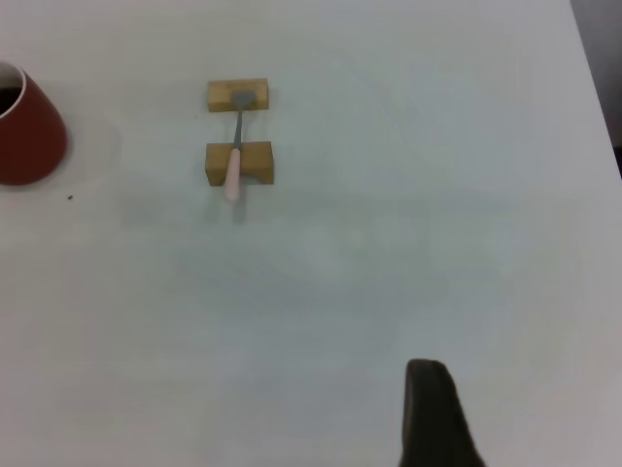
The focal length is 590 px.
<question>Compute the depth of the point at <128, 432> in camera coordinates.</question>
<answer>44.9 cm</answer>
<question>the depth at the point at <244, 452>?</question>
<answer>44.1 cm</answer>
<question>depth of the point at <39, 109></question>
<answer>53.7 cm</answer>
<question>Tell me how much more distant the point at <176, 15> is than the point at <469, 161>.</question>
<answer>10.5 cm</answer>
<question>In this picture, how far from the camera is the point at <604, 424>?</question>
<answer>44.7 cm</answer>
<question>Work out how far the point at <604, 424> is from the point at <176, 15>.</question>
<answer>58.4 cm</answer>
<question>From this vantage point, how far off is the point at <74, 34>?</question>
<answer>66.0 cm</answer>
